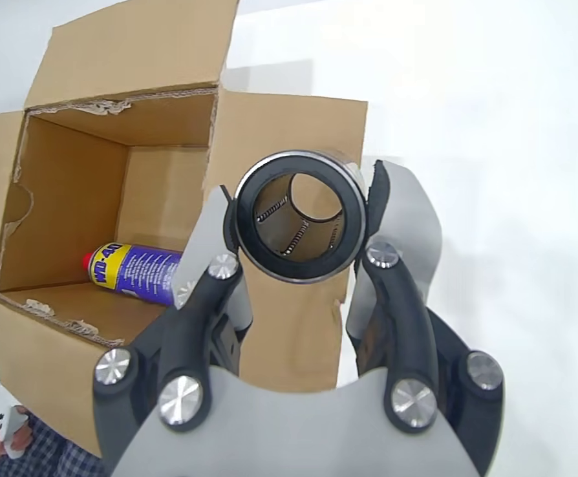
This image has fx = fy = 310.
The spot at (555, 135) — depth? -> roughly 267 mm
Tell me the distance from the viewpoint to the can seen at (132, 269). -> roughly 403 mm
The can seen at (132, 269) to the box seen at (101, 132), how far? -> roughly 198 mm
